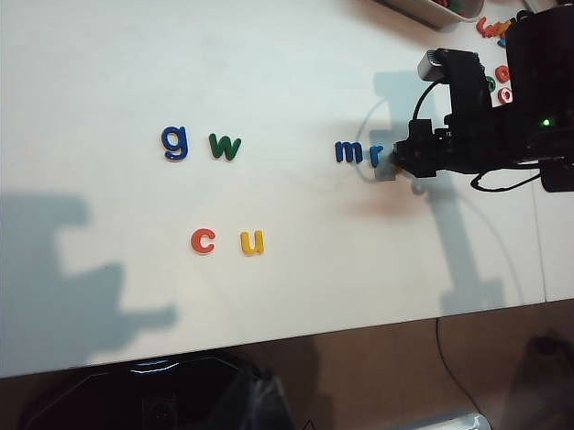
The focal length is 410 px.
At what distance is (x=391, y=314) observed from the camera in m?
0.48

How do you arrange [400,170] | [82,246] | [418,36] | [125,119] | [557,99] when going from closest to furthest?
1. [557,99]
2. [82,246]
3. [125,119]
4. [400,170]
5. [418,36]

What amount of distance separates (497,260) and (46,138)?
0.54m

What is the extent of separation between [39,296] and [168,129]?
0.604 ft

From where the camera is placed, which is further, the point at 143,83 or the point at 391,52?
the point at 391,52

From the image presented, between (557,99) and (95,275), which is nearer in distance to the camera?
(557,99)

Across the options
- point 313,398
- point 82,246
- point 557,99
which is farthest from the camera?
point 313,398

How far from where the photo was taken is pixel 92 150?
1.253 ft

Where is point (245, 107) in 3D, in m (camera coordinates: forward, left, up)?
(0.444, 0.044, 0.114)

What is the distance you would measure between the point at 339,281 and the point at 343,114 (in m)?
0.20

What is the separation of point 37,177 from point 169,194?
10.9cm

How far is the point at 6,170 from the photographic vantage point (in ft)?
1.16

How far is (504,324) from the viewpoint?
1395 mm

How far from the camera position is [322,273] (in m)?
0.46

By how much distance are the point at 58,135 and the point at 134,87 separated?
0.08m

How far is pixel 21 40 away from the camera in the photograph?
37.1 cm

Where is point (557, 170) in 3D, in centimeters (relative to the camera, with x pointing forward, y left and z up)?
(62.3, -40.9, 6.7)

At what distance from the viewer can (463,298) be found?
1.734ft

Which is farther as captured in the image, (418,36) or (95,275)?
(418,36)

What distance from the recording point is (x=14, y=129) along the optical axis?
1.183 feet

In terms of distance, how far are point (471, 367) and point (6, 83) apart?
1.40 m

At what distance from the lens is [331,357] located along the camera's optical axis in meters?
1.13

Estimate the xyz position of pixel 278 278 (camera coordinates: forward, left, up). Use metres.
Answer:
(0.435, 0.009, -0.066)
